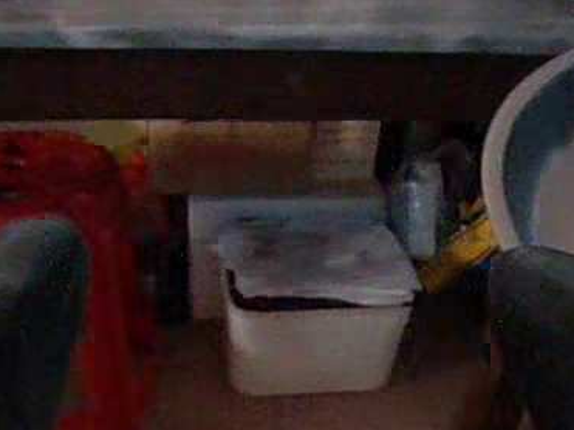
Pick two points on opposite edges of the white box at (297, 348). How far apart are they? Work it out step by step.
Real size ≈ 28.7 cm
Opposite edges: (229, 344), (394, 355)
Size in pixels = √((394 − 229)² + (355 − 344)²) = 165 px
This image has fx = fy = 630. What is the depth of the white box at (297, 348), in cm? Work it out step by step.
Distance = focal length × real size ÷ size in pixels = 630 × 28.7 ÷ 165 = 109.6 cm
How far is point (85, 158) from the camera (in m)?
0.905
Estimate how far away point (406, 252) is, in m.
1.077
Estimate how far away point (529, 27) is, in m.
0.620
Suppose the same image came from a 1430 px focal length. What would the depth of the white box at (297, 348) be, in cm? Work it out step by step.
Distance = focal length × real size ÷ size in pixels = 1430 × 28.7 ÷ 165 = 248.7 cm
